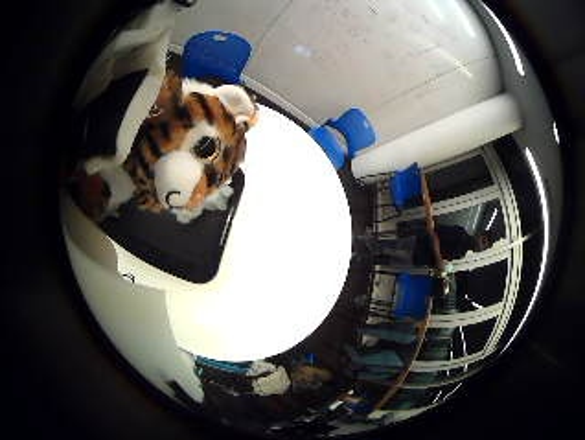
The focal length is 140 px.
From where the picture was taken, the spot at pixel (354, 277) is about 195.2cm away.
As the crow flies, the spot at pixel (313, 107) to the spot at pixel (287, 166) is 156.3cm.
The camera sees the spot at pixel (357, 100) at a depth of 115.5cm.
The spot at pixel (414, 142) sits 122.1cm from the camera.
Seen from the camera, the spot at pixel (287, 166) lies at a depth of 57.2cm.
The estimated depth of the spot at pixel (367, 102) from the camera is 113.6cm.
